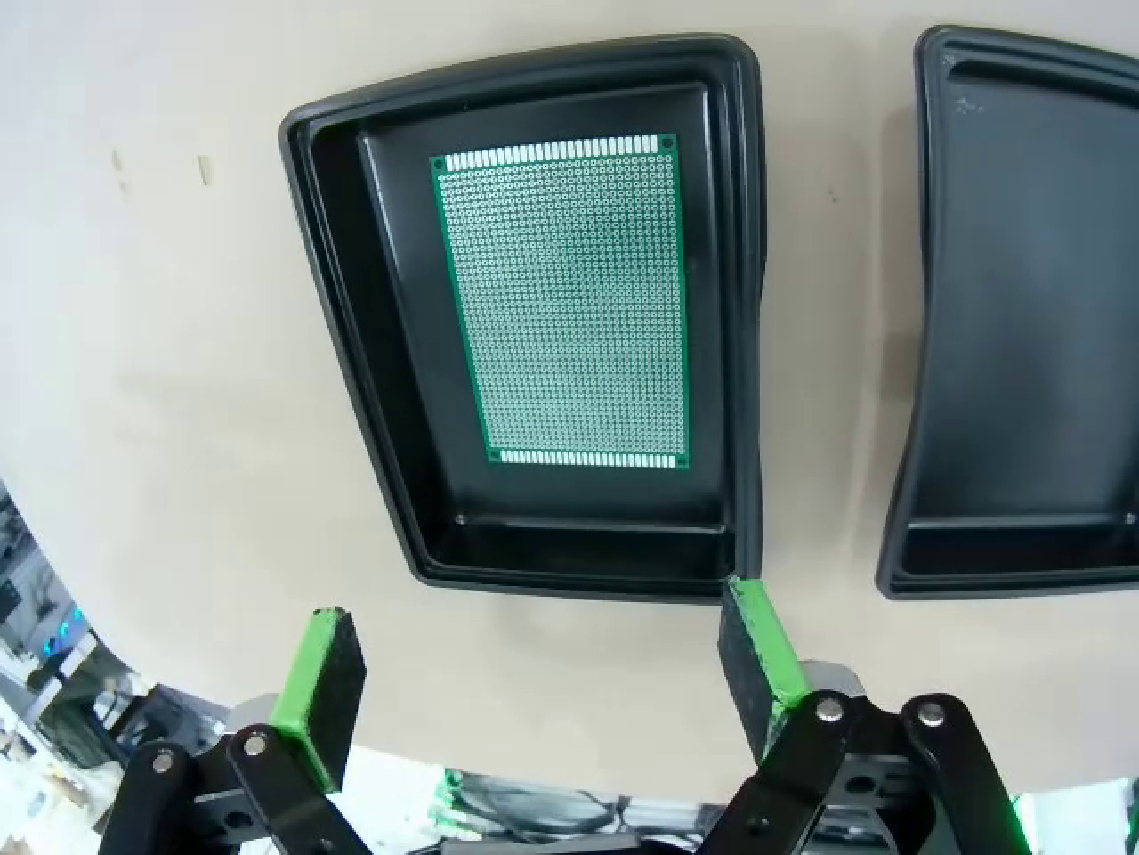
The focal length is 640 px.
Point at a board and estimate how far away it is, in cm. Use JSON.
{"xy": [570, 303], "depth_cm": 21.2}
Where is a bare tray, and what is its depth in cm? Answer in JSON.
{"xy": [1033, 303], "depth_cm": 17.0}
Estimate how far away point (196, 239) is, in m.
0.228
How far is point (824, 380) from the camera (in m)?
0.206
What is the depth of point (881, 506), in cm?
22.7
